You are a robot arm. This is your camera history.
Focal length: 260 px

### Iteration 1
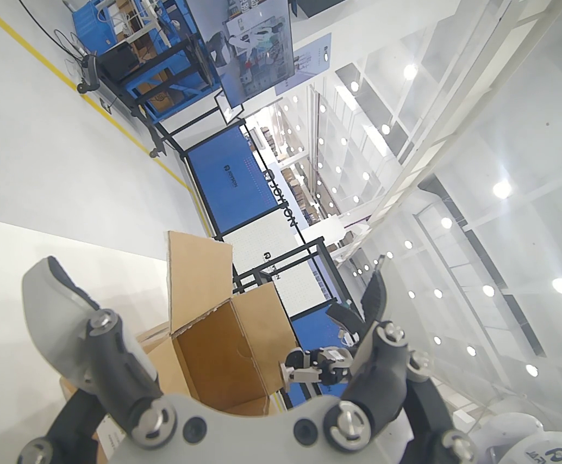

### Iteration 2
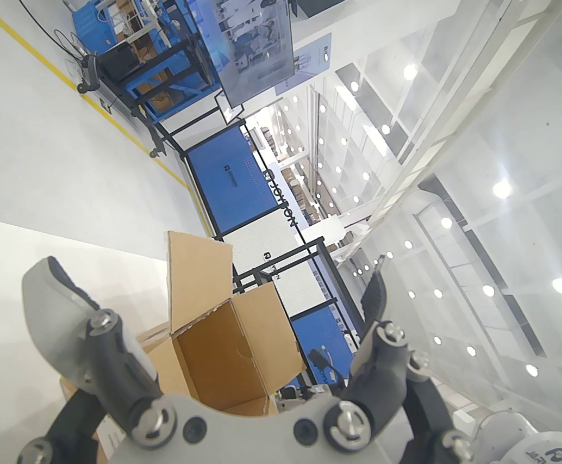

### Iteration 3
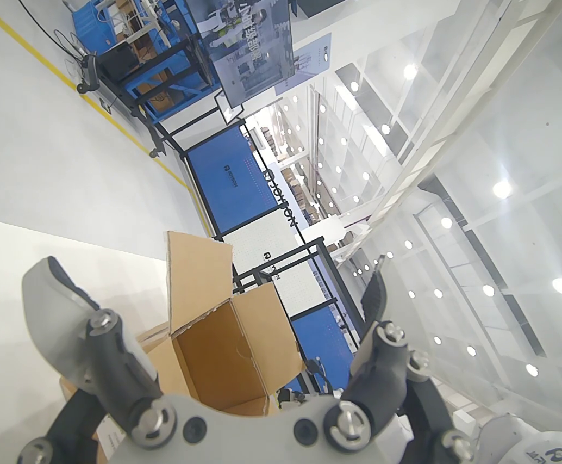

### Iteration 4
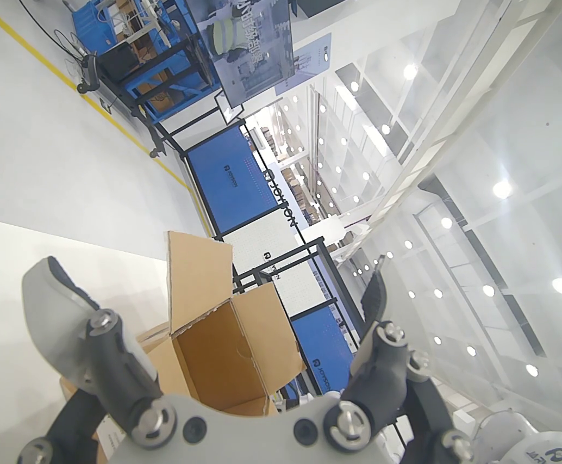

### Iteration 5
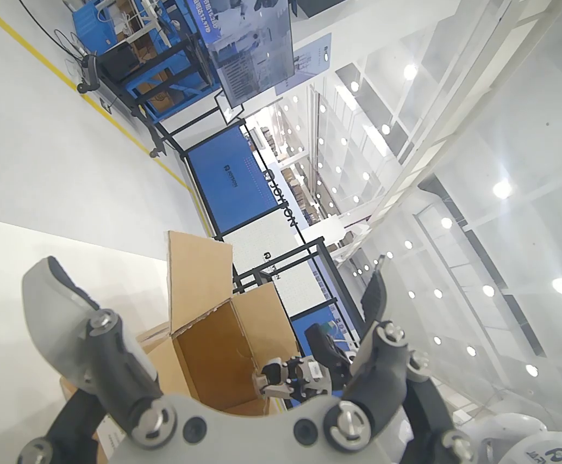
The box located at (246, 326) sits 0.57 m from the camera.
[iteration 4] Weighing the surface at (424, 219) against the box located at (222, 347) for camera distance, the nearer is the box located at (222, 347).
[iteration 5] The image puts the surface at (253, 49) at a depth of 2.39 m.
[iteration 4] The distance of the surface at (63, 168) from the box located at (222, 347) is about 1.44 m.
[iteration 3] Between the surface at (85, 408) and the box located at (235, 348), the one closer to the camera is the surface at (85, 408).
